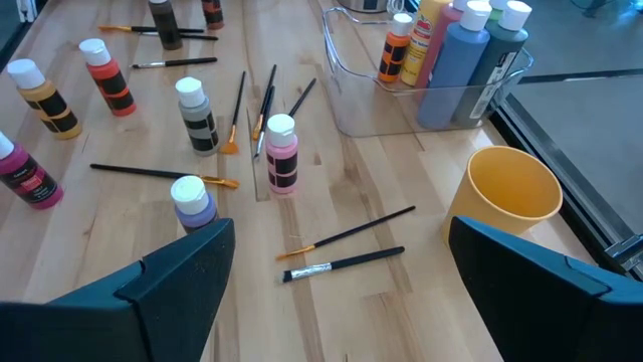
To line the gripper up with the yellow bottle at (42, 98) in its own frame, it must move 1.1 centimetres up.
To line the gripper up with the red bottle at (105, 76) in its own frame, it must move 3.2 centimetres up.
The purple bottle at (193, 201) lies roughly 19.0 centimetres from the fingertips.
From the end effector fingertips to the pink bottle at (281, 152) it is 23.3 centimetres.
From the fingertips, the distance to the magenta bottle at (18, 165) comes to 36.5 centimetres.
To bring the tool in line with the grey-labelled bottle at (197, 115), nudge it left.
Lining my fingers up with the red bottle at (105, 76) takes a sideways move of 27.9 centimetres to the left.
The approach-axis offset between the TCP and the yellow bottle at (42, 98) is 28.6 centimetres.
